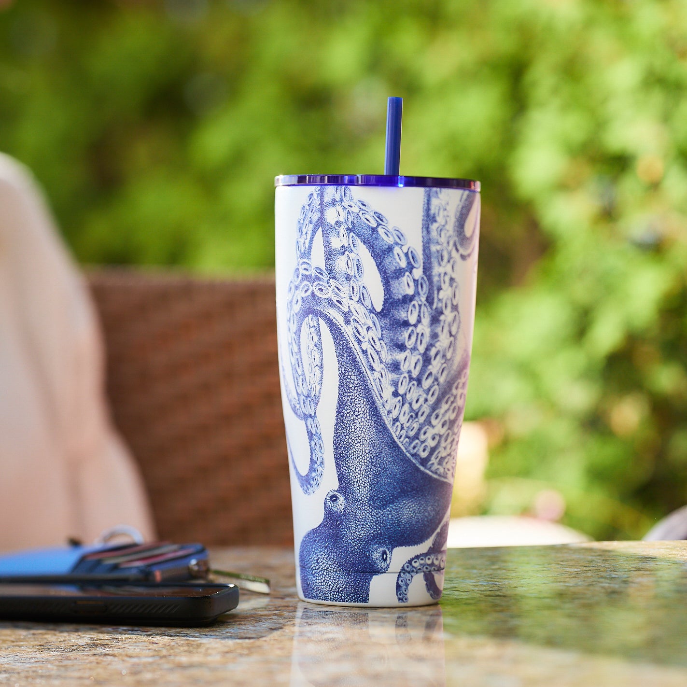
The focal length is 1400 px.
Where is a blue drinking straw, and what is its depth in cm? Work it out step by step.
Position in the image: (393, 136)
Opposite edges: (391, 175), (395, 97)
Apparent size = √((395 - 391)² + (175 - 97)²) = 78 px
Real size ≈ 3.9 cm
Distance from the camera = focal length · real size / apparent size = 1400 · 3.9 / 78 = 70.0 cm
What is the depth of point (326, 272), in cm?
66.2
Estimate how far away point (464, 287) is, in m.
0.674
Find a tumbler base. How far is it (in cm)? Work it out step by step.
Position in the image: (379, 593)
Opposite edges: (298, 597), (441, 586)
Apparent size = √((441 - 298)² + (597 - 586)²) = 143 px
Real size ≈ 6.9 cm
Distance from the camera = focal length · real size / apparent size = 1400 · 6.9 / 143 = 67.6 cm
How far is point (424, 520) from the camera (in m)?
0.673
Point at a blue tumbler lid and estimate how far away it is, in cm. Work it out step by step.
Position in the image: (373, 180)
Opposite edges: (274, 178), (479, 183)
Apparent size = √((479 - 274)² + (183 - 178)²) = 205 px
Real size ≈ 9.7 cm
Distance from the camera = focal length · real size / apparent size = 1400 · 9.7 / 205 = 66.2 cm
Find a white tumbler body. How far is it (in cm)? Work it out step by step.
Position in the image: (375, 379)
Opposite edges: (368, 602), (378, 187)
Apparent size = √((378 - 368)² + (602 - 187)²) = 415 px
Real size ≈ 19.8 cm
Distance from the camera = focal length · real size / apparent size = 1400 · 19.8 / 415 = 66.8 cm
